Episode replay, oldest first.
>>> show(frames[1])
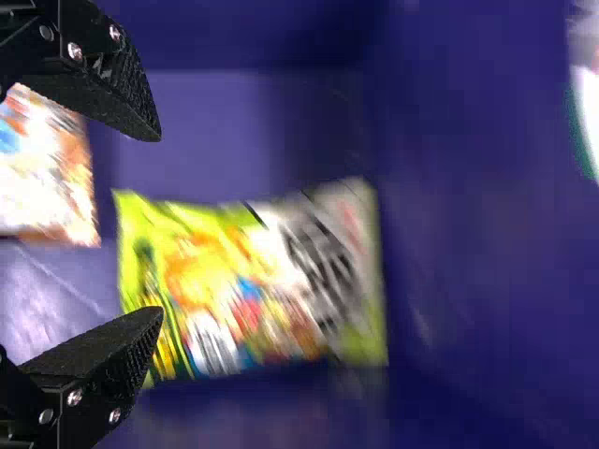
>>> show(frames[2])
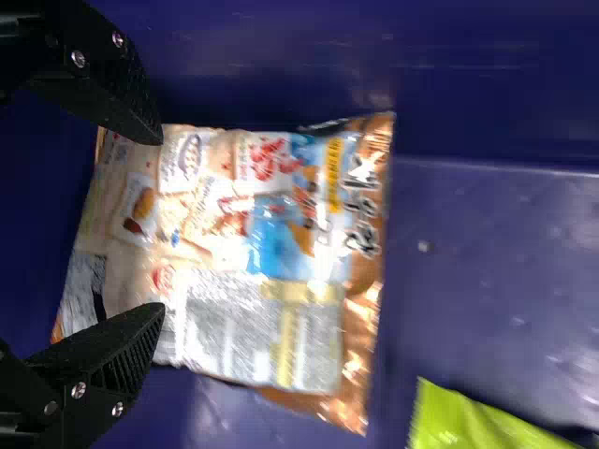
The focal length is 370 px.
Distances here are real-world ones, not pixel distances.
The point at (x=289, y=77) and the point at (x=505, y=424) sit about 20.1 cm from each other.
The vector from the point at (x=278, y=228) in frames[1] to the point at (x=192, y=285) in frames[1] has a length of 8.7 cm.
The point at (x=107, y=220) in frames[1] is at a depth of 32.6 cm.
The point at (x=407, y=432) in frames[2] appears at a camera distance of 20.5 cm.
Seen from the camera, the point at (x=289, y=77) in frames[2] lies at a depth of 19.2 cm.
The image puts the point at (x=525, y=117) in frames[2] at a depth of 18.2 cm.
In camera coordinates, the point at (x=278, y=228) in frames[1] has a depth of 32.8 cm.
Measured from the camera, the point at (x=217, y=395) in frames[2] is 24.5 cm away.
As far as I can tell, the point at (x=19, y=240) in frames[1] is 30.8 cm from the camera.
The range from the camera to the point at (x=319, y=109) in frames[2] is 21.5 cm.
